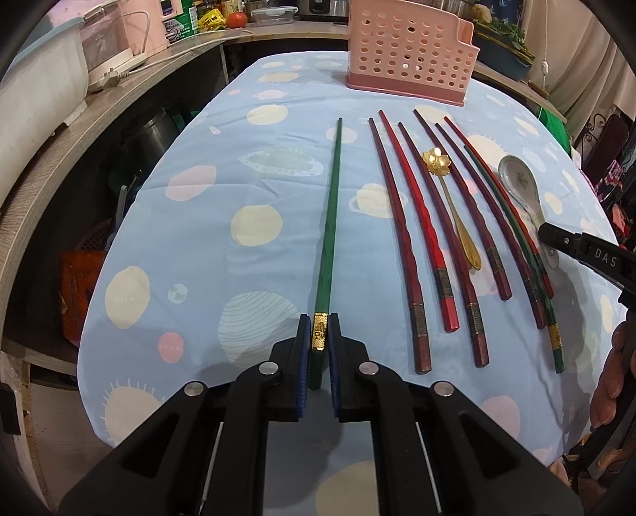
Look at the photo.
Would you say the point at column 420, row 181 is behind the point at column 317, row 455, depth-wise, from the camera's view? Yes or no?
Answer: Yes.
Can you measure the point at column 194, row 181 to the gold flower spoon at column 449, row 199? Give it in m.
Answer: 0.212
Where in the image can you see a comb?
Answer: Not in this picture.
How far is the point at column 284, row 349 from me, looking through this camera? Give it in m.
Answer: 0.088
Measure the point at column 246, row 201 to the green chopstick at column 329, row 222, straight line. Give it in m.
Answer: 0.063
